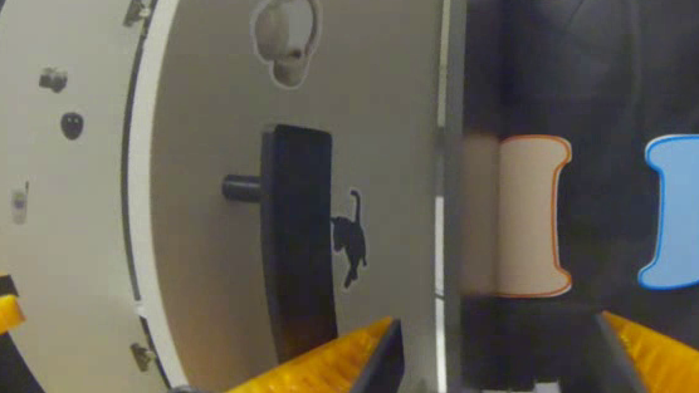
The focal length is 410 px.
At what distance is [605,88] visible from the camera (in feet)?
1.79

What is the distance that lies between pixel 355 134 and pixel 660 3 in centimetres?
66.8

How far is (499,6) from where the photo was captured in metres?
0.55

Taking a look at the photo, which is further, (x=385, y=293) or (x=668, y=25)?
(x=668, y=25)

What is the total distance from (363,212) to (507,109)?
489 mm

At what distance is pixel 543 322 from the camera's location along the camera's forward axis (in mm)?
643

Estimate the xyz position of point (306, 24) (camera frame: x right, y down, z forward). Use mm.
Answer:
(-27, -92, 181)

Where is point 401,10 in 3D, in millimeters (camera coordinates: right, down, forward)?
(30, -152, 264)

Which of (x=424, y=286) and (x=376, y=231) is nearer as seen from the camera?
(x=376, y=231)

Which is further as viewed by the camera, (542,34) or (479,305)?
(542,34)

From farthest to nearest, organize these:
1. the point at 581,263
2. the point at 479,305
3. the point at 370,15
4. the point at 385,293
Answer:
the point at 581,263, the point at 479,305, the point at 385,293, the point at 370,15

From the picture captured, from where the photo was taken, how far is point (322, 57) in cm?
19.6

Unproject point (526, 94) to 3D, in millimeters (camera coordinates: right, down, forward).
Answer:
(289, -194, 606)

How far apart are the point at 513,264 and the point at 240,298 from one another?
59.3 cm

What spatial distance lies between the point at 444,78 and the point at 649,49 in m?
0.47

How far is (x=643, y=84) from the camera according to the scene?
1.682 ft

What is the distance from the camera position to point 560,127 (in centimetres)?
58.7

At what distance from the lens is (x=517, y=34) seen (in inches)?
23.67

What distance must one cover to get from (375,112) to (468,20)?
0.17m

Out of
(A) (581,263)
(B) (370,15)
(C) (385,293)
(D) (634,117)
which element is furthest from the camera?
(A) (581,263)

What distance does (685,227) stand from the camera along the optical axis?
508 mm

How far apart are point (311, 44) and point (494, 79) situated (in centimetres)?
40.7

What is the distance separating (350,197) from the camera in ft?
0.75
